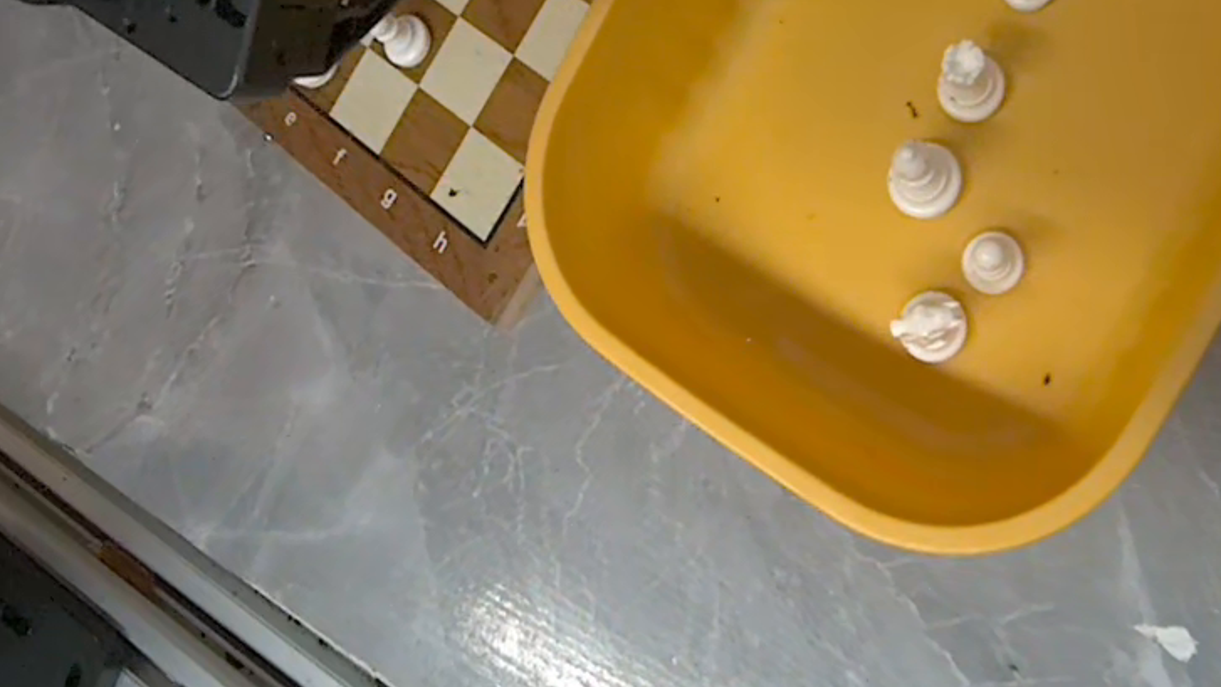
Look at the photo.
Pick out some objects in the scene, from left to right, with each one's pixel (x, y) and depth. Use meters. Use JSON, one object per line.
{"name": "white chess piece", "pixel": [926, 180], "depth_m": 0.308}
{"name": "white chess piece", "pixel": [932, 326], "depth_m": 0.300}
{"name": "white chess piece", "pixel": [971, 84], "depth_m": 0.309}

